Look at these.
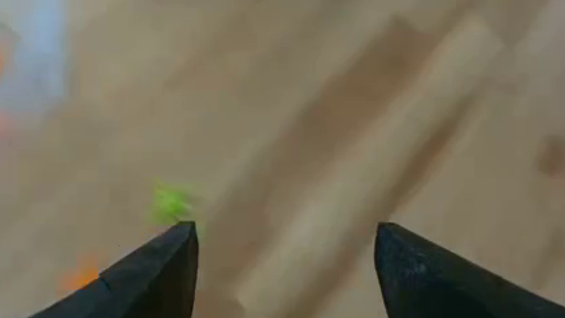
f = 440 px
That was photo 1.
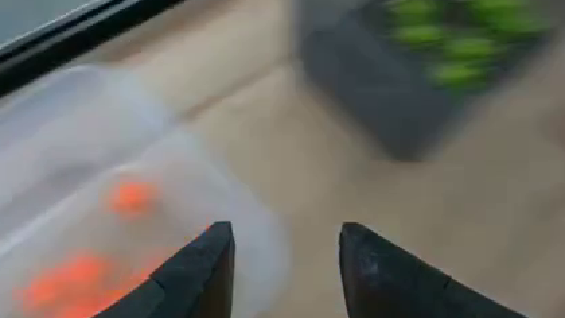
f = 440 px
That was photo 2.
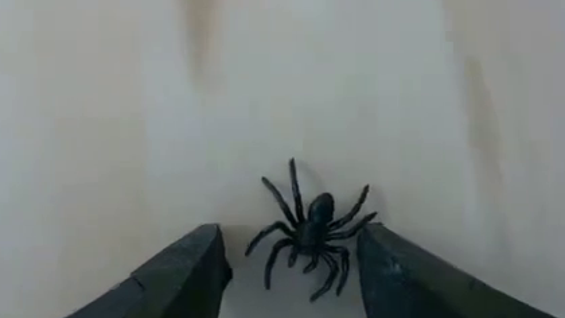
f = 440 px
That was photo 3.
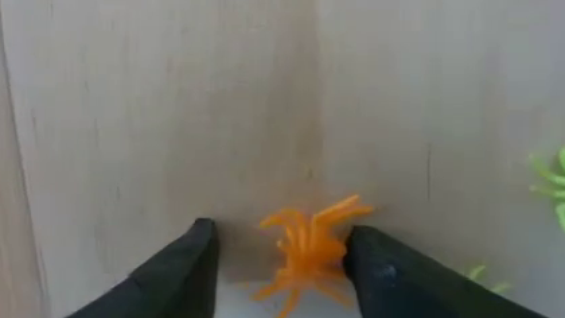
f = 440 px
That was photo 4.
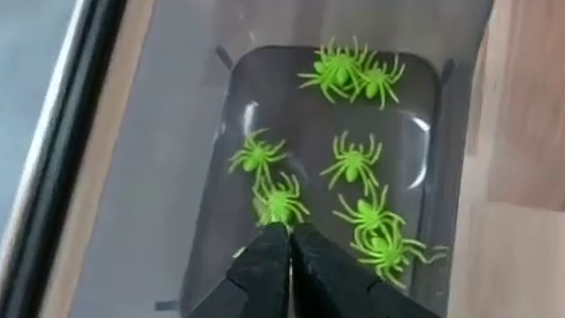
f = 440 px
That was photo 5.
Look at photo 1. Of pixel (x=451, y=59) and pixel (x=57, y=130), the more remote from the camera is pixel (x=451, y=59).
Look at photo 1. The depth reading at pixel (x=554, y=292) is 287 millimeters.
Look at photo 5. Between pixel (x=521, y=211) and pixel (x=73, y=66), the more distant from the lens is pixel (x=73, y=66).
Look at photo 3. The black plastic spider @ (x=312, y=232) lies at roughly 97 millimeters from the camera.
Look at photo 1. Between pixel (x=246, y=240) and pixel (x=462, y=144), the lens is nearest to pixel (x=246, y=240).
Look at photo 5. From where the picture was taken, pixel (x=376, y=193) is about 227 millimeters away.
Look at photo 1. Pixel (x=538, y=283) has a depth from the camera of 286 millimeters.
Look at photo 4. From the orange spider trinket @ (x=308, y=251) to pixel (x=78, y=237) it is 55 millimeters.
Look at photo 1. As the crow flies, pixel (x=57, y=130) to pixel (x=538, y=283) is 309 millimeters.
